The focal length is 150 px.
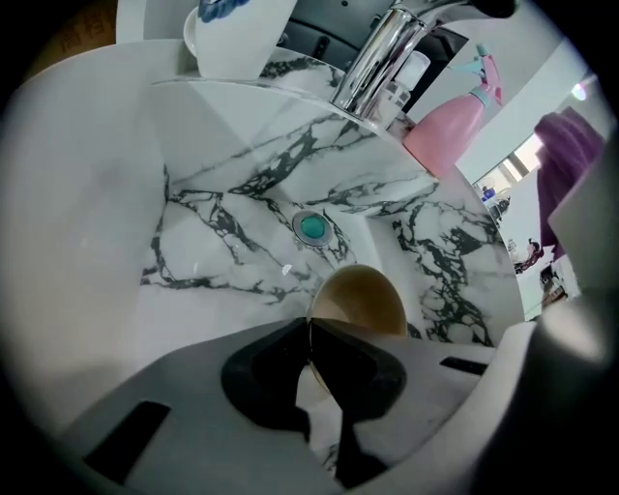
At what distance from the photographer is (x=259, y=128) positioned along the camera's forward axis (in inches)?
4.41

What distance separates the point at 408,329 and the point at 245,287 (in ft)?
0.82

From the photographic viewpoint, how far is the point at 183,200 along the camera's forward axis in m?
0.15

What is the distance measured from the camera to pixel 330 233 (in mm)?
216

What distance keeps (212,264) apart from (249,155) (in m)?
0.12

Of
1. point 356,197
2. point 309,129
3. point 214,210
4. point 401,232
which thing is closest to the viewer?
point 309,129

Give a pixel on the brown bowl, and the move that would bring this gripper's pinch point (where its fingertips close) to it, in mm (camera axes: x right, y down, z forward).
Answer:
[368,301], offset (53, 1, 29)

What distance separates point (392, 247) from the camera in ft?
0.85

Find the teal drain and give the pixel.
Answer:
(311,227)

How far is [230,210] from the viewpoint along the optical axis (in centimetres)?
17.0

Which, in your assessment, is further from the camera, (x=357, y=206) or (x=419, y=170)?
(x=357, y=206)

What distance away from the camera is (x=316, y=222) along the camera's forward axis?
0.705ft

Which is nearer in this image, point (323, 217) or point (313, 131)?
point (313, 131)

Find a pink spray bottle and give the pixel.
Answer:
(450, 136)

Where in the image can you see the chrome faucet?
(377, 59)

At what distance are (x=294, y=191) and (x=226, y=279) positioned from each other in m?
0.14

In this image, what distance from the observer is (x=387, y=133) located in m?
0.16

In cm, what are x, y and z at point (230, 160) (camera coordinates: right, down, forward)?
(-8.5, -9.7, 13.6)

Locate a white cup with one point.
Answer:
[237, 40]

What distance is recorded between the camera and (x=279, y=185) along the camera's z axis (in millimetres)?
181

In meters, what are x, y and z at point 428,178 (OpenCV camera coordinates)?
(0.189, -0.109, 0.178)

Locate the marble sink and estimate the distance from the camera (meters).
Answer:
(214, 243), 0.146 meters

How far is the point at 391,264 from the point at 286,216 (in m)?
0.20
